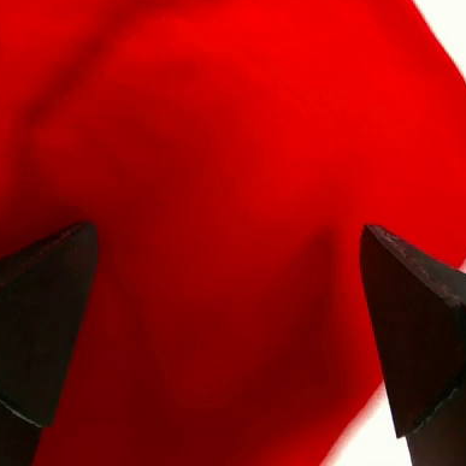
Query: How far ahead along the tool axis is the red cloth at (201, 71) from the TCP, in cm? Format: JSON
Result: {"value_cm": 5.1}
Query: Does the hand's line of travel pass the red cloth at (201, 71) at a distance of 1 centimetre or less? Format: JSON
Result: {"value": false}
